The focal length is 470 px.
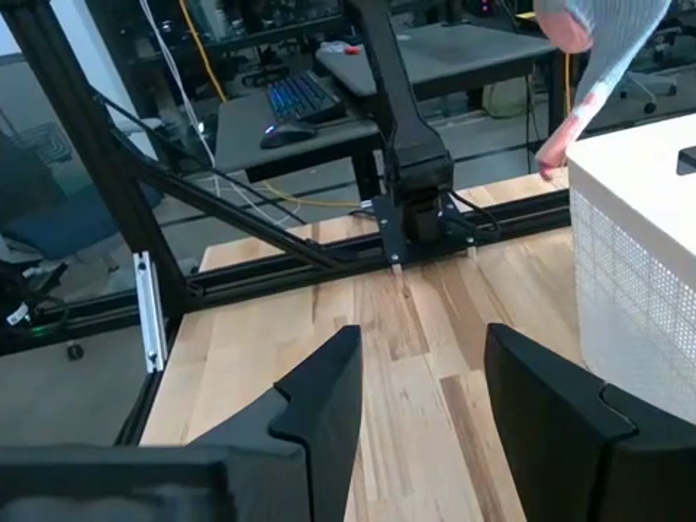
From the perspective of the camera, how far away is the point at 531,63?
1008 millimetres

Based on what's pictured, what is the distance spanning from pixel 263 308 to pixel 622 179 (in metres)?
0.462

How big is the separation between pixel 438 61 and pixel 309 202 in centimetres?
180.5

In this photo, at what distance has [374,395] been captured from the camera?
478mm

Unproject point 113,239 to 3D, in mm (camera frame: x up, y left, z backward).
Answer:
(90, 994, -2077)

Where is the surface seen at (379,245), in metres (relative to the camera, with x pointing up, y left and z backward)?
(0.022, -0.048, -0.692)

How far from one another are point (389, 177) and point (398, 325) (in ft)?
0.646

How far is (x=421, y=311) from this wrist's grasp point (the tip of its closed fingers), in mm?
469

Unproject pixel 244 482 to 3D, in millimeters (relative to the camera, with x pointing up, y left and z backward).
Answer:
(-18, 8, -39)

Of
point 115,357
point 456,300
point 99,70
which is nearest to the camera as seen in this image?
point 456,300

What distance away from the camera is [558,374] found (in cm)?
7.5

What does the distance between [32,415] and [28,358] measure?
1.422 feet

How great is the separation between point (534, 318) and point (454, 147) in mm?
2750

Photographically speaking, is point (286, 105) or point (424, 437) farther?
point (286, 105)

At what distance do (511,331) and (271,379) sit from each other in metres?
0.467

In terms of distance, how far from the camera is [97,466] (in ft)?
0.117

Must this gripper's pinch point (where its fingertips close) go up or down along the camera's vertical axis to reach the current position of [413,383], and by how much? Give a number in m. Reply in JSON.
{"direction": "down", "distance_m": 0.108}

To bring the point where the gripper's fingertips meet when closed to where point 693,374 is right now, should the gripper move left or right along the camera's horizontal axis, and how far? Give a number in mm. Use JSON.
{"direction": "right", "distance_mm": 183}

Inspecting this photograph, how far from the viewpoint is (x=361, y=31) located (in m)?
0.603

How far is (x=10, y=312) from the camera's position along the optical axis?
2.251ft

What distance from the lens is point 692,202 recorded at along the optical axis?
0.390 metres

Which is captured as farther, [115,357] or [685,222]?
[115,357]

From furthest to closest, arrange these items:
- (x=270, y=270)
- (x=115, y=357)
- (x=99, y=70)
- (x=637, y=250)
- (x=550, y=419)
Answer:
(x=99, y=70) → (x=115, y=357) → (x=270, y=270) → (x=637, y=250) → (x=550, y=419)

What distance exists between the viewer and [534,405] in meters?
0.075

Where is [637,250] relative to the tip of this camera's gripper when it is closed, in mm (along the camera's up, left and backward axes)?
(25, -163, -172)

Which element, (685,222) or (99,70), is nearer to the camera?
(685,222)

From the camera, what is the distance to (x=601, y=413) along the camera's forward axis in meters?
0.061
